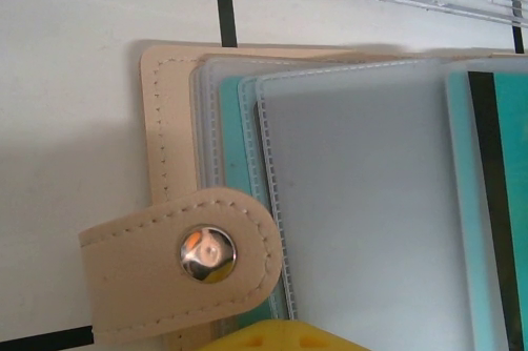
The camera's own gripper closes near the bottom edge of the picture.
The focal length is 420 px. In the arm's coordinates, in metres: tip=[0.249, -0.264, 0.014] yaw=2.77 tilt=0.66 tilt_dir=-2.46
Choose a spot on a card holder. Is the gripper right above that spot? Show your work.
Card holder: pixel (167, 135)
Where the gripper would land: (270, 333)
Error right in the image ≈ -0.026 m
Error up in the image ≈ 0.047 m
Image right, in the arm's axes = (cos(yaw), sin(yaw)) = (cos(2.77), sin(2.77)) = (-0.932, 0.363)
Image up, in the arm's axes = (-sin(yaw), cos(yaw)) = (-0.363, -0.932)
Move = error right * image right + error up * image up = -0.026 * (-0.932, 0.363) + 0.047 * (-0.363, -0.932) = (0.007, -0.053) m
Target = tip + move = (0.249, -0.264) + (0.007, -0.053) = (0.256, -0.317) m
Length of the move = sqrt(0.007^2 + (-0.053)^2) = 0.053 m
Lined up (within 0.02 m)? 0.053 >= 0.02, so no
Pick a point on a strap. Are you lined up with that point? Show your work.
Strap: pixel (178, 271)
Where the gripper would land: (270, 333)
Error right in the image ≈ -0.026 m
Error up in the image ≈ 0.018 m
Image right, in the arm's axes = (cos(yaw), sin(yaw)) = (cos(2.77), sin(2.77)) = (-0.932, 0.363)
Image up, in the arm's axes = (-sin(yaw), cos(yaw)) = (-0.363, -0.932)
Move = error right * image right + error up * image up = -0.026 * (-0.932, 0.363) + 0.018 * (-0.363, -0.932) = (0.018, -0.026) m
Target = tip + move = (0.249, -0.264) + (0.018, -0.026) = (0.267, -0.290) m
Length of the move = sqrt(0.018^2 + (-0.026)^2) = 0.032 m
Lined up (within 0.02 m)? 0.032 >= 0.02, so no
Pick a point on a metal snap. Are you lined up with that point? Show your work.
Metal snap: pixel (206, 252)
Where the gripper would land: (270, 333)
Error right in the image ≈ -0.022 m
Error up in the image ≈ 0.021 m
Image right, in the arm's axes = (cos(yaw), sin(yaw)) = (cos(2.77), sin(2.77)) = (-0.932, 0.363)
Image up, in the arm's axes = (-sin(yaw), cos(yaw)) = (-0.363, -0.932)
Move = error right * image right + error up * image up = -0.022 * (-0.932, 0.363) + 0.021 * (-0.363, -0.932) = (0.013, -0.028) m
Target = tip + move = (0.249, -0.264) + (0.013, -0.028) = (0.262, -0.292) m
Length of the move = sqrt(0.013^2 + (-0.028)^2) = 0.031 m
Lined up (within 0.02 m)? 0.031 >= 0.02, so no
